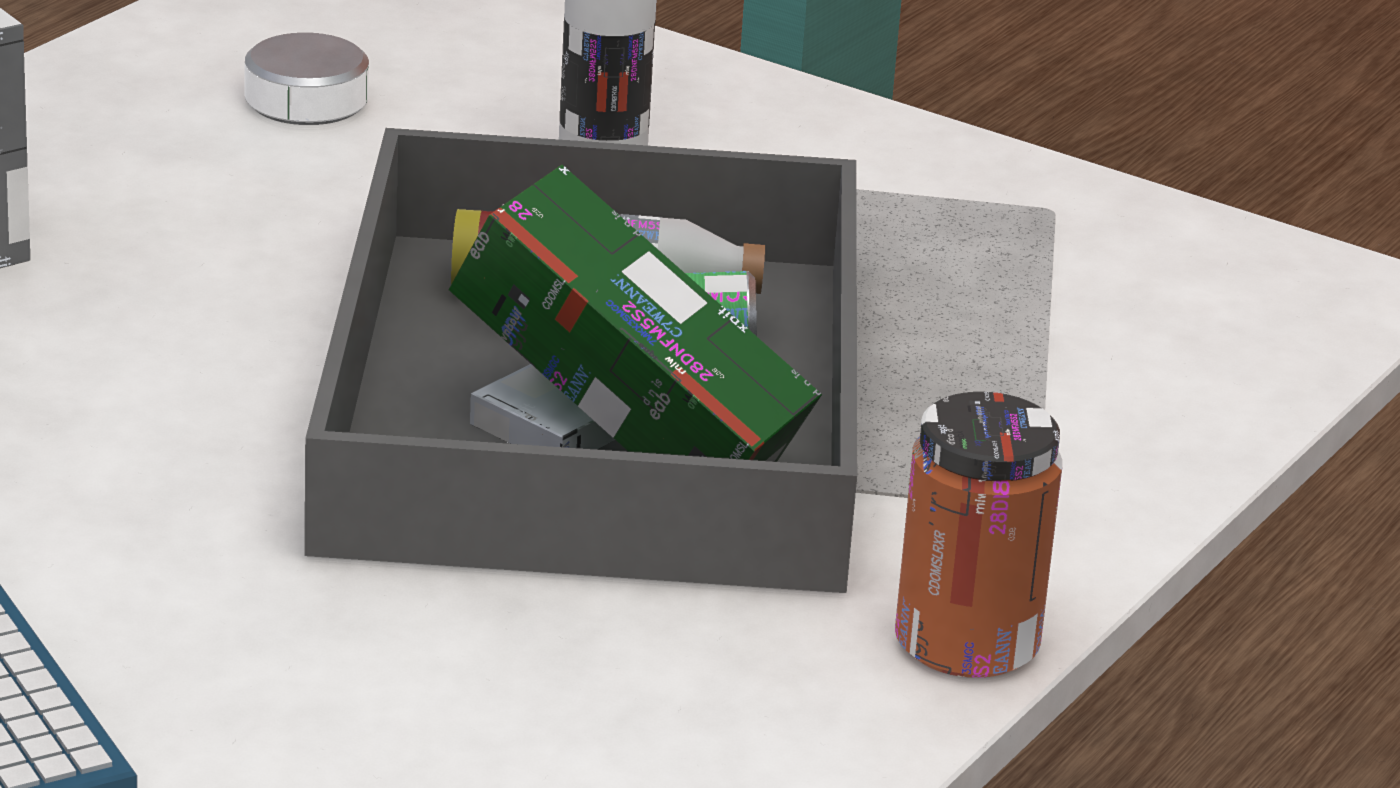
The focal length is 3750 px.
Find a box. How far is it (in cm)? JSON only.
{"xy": [627, 330], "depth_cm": 209.3}
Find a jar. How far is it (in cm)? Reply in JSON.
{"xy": [979, 534], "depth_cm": 195.6}
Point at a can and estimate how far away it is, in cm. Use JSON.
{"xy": [306, 78], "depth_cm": 254.4}
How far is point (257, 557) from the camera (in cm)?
207.0
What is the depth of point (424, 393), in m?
2.232
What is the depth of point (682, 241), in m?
2.267
